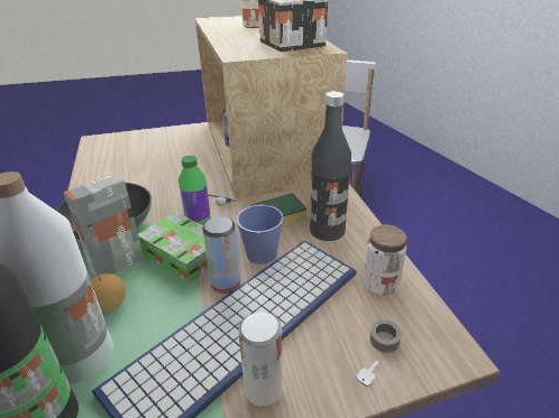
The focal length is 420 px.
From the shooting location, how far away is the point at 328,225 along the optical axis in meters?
0.85

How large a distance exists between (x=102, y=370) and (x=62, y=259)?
209 mm

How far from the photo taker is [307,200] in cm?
99.4

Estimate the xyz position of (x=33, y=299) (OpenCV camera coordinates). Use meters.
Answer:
(-0.293, 0.108, 0.533)

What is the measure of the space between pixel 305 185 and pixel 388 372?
1.715 ft

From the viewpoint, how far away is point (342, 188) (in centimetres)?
80.2

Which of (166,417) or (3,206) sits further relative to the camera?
(166,417)

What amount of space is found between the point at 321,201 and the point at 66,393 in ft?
1.63

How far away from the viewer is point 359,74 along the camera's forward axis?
2255 mm

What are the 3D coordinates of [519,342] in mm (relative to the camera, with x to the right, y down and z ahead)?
(1014, 565, 1739)

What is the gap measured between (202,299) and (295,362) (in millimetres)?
204

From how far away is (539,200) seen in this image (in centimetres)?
250.6

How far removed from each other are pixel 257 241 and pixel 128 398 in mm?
311

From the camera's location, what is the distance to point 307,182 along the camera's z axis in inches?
40.69

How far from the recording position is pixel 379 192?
2708mm

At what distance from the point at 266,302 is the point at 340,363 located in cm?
16.0

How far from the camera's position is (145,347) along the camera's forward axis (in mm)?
673

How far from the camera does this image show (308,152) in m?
0.99

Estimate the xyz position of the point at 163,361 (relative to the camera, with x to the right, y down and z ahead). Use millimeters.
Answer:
(-166, 219, 632)
